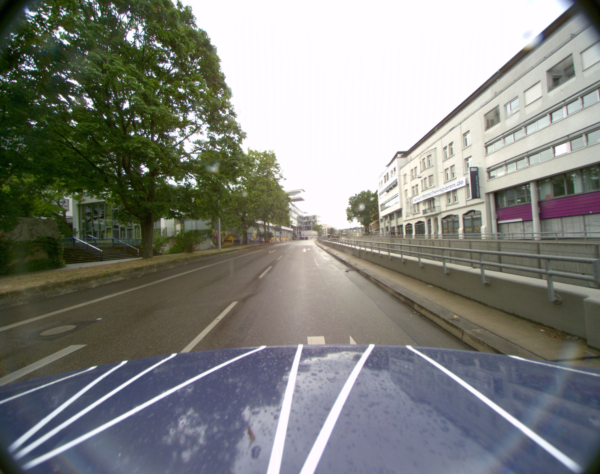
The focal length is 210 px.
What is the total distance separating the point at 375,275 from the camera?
744cm

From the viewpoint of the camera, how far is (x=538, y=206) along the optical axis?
67.8 ft

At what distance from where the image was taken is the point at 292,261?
14024mm

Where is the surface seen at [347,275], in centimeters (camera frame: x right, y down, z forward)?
(188, 146, 853)

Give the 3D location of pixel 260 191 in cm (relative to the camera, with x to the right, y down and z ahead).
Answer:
(-506, -584, 2592)

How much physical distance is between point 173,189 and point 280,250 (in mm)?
11981

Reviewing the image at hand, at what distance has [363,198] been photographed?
258 feet

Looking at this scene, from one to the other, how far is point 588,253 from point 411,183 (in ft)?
123

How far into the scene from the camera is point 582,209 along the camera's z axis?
57.6ft

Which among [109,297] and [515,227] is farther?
[515,227]

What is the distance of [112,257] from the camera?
20.8m

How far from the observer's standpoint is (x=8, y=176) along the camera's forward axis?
7.39m

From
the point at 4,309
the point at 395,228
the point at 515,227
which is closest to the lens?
the point at 4,309

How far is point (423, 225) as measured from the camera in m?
39.2

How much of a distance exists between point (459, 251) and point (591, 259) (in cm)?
693

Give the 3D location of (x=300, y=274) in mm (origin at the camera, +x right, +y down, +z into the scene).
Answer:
(-41, 1539, 9192)

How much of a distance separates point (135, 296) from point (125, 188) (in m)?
8.41

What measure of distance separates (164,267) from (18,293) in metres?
6.02

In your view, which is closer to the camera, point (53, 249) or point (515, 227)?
point (53, 249)

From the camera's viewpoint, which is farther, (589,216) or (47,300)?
(589,216)

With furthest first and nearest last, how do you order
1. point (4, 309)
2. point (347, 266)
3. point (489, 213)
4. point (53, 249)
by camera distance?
point (489, 213), point (53, 249), point (347, 266), point (4, 309)

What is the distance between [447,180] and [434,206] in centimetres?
516

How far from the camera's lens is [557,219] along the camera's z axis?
63.7ft
